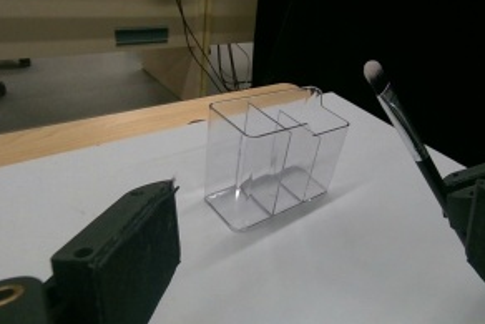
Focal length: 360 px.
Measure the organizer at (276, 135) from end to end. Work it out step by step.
Physical span: about 13.2 cm
Edge pixels: (206, 170), (341, 146)
Span in pixels = sqrt((341 - 206)^2 + (170 - 146)^2) = 137 px
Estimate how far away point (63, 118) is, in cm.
150.3
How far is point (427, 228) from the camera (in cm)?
38.1
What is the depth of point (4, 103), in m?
1.507
